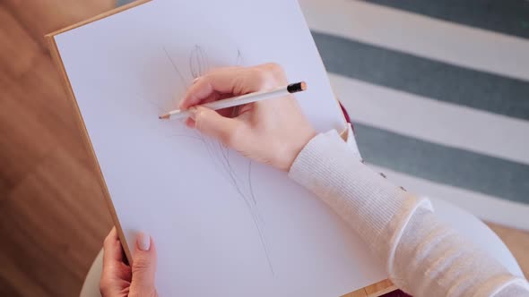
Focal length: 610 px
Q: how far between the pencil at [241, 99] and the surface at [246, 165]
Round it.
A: Approximately 9 centimeters.
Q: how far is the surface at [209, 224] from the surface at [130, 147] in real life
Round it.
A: I'd say 13 centimeters.
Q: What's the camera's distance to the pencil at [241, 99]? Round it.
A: That's 68 centimeters.
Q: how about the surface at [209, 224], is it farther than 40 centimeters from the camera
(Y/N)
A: Y
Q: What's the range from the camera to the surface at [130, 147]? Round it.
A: That's 73 centimeters.
